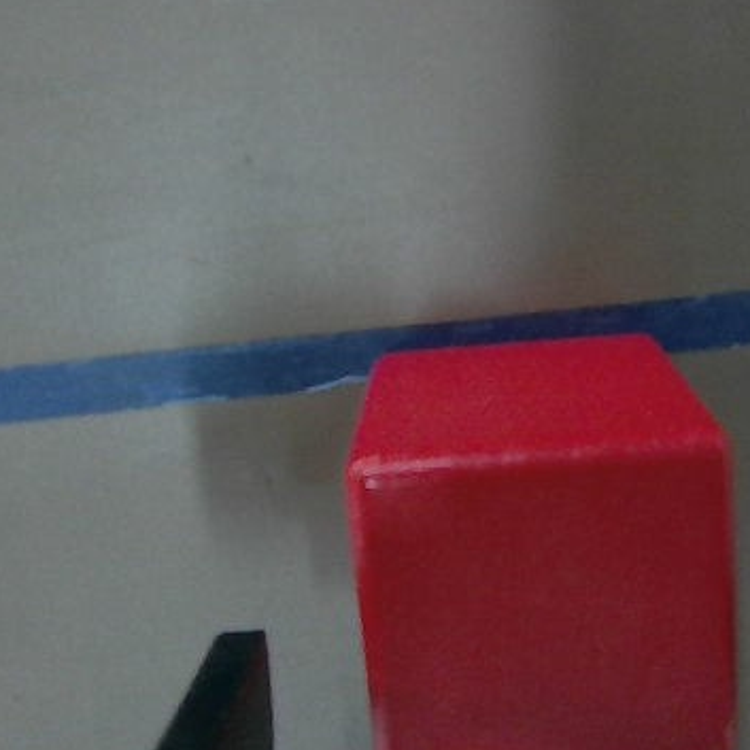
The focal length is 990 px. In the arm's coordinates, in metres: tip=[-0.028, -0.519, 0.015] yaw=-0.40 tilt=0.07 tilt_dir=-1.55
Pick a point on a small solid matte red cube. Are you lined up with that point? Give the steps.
Small solid matte red cube: at (544, 559)
Going straight down, the gripper lands at: (549, 652)
Error right in the picture ~ -0.003 m
Error up in the picture ~ 0.030 m
Picture right, in the arm's axes = (cos(yaw), sin(yaw)) = (cos(-0.40), sin(-0.40)) = (0.921, -0.389)
Picture up, in the arm's axes = (-sin(yaw), cos(yaw)) = (0.389, 0.921)
Move = error right * picture right + error up * picture up = -0.003 * (0.921, -0.389) + 0.030 * (0.389, 0.921) = (0.009, 0.029) m
Target = tip + move = (-0.028, -0.519) + (0.009, 0.029) = (-0.019, -0.490) m
Distance to move = sqrt(0.009**2 + 0.029**2) = 0.030 m
Lined up (within 0.02 m)? 0.030 >= 0.02, so no
